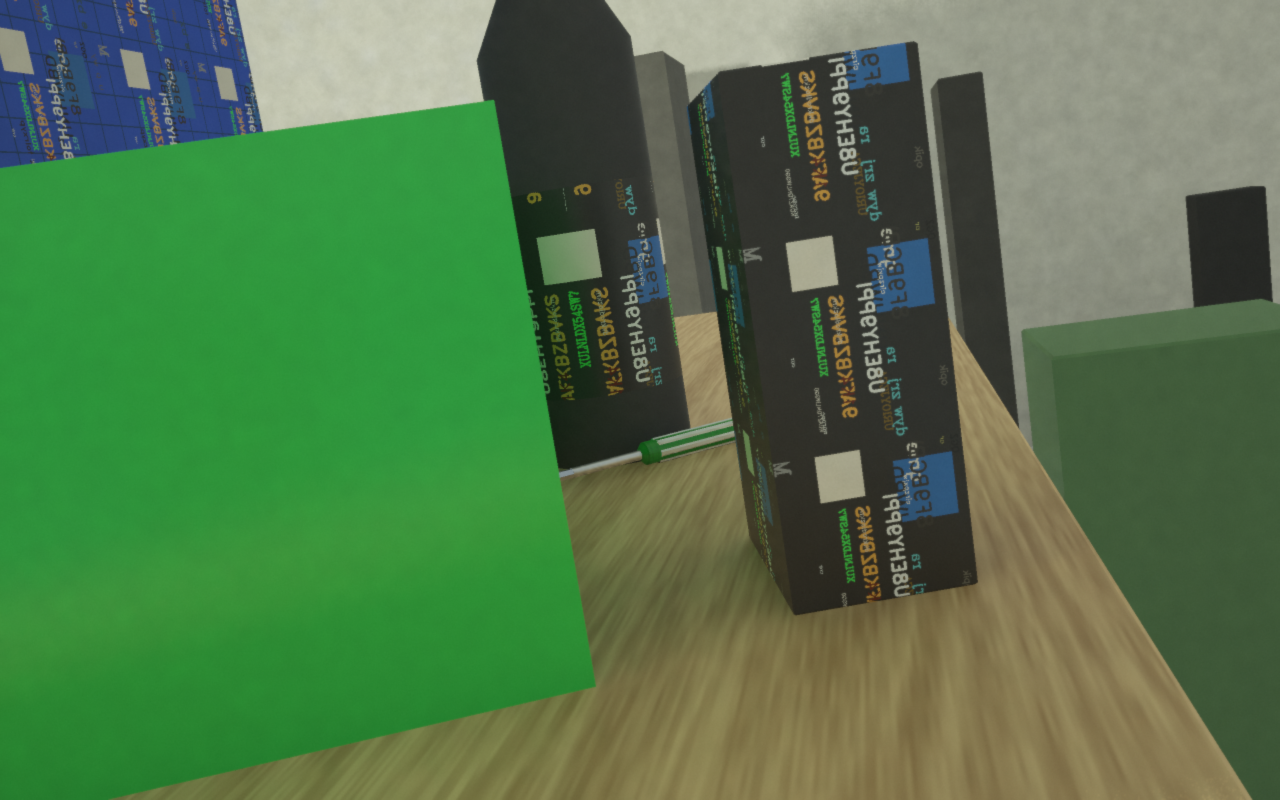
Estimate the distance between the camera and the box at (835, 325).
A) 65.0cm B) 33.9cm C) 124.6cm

B)

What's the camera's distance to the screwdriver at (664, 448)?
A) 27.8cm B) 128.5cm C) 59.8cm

C)

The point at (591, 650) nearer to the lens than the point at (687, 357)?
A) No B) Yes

B)

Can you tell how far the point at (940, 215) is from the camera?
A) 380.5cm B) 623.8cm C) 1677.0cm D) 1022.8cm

A)

